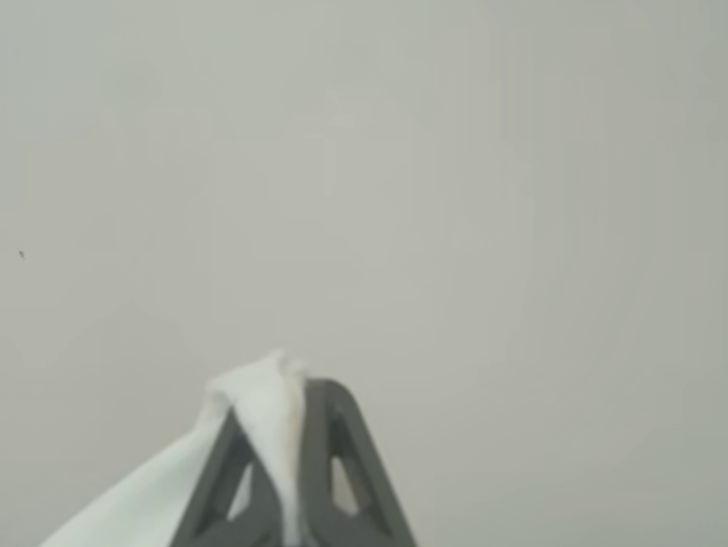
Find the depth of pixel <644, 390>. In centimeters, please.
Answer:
About 48.9 centimeters
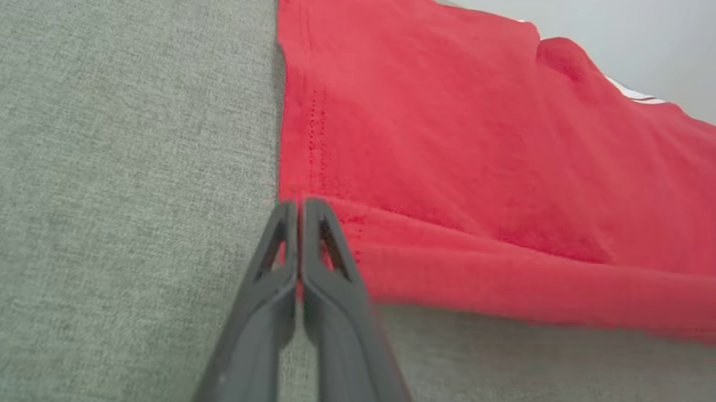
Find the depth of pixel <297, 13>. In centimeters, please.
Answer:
About 22.4 centimeters
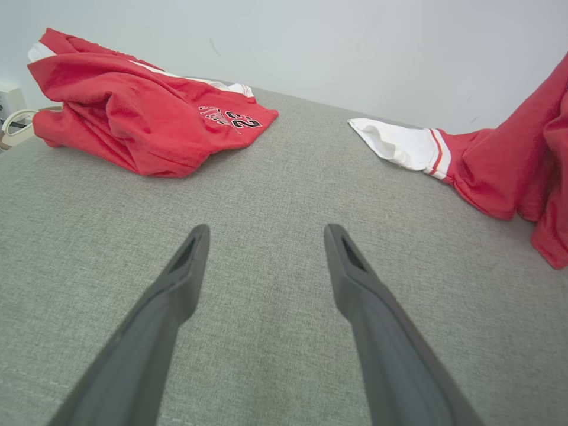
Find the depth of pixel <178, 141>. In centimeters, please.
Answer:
About 21.8 centimeters
